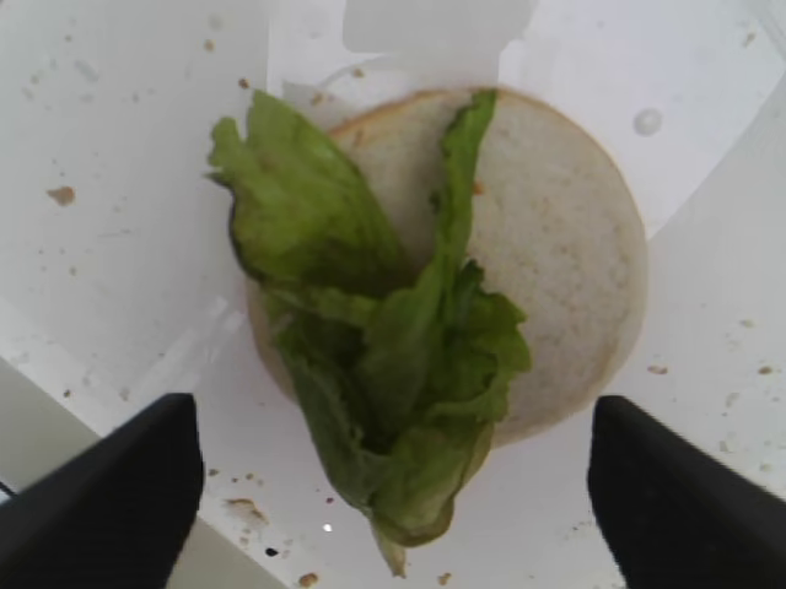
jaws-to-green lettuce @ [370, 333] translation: 5 millimeters to the left / 20 millimeters up / 7 millimeters forward.
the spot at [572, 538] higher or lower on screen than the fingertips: Lower.
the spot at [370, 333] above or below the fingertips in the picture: Above.
